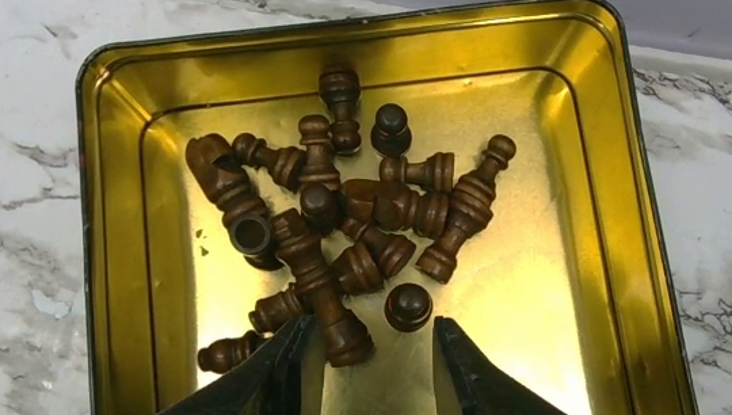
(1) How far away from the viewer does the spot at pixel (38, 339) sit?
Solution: About 22.0 centimeters.
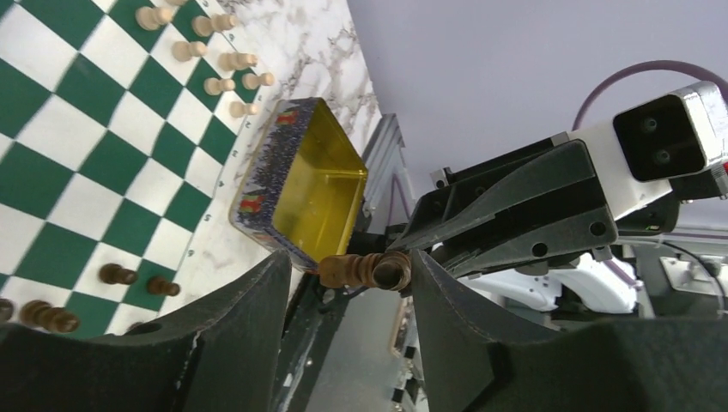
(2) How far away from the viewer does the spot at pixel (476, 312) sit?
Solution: About 8.4 centimeters.
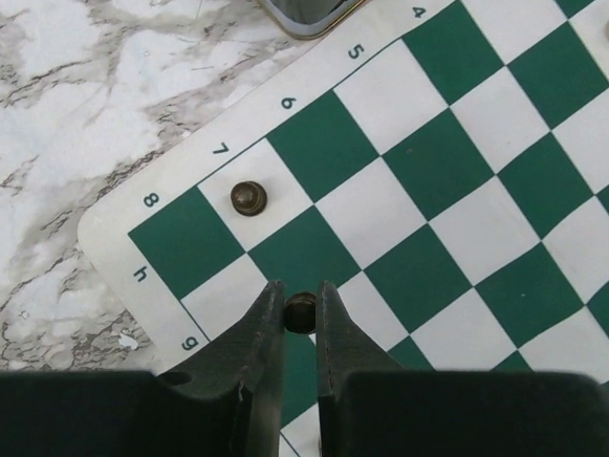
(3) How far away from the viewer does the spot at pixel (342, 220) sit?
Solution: About 20.5 centimeters.
